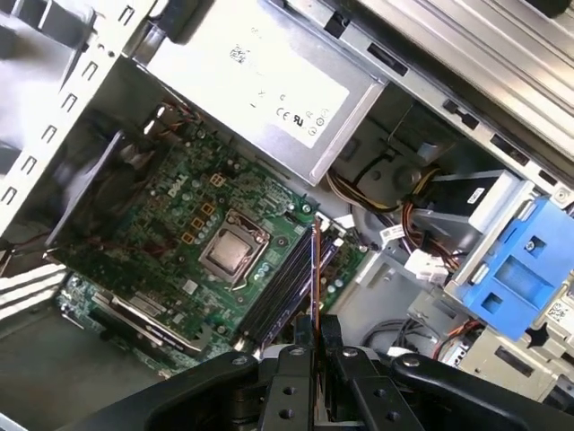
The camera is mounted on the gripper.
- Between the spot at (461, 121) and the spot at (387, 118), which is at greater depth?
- The spot at (387, 118)
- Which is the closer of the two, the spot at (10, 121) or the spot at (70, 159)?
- The spot at (70, 159)
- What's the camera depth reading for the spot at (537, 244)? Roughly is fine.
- About 22cm
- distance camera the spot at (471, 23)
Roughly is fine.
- About 20cm
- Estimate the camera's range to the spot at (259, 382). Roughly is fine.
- About 11cm
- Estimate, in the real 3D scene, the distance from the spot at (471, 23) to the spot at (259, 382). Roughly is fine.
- About 22cm
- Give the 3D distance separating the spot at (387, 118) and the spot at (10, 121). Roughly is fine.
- About 39cm
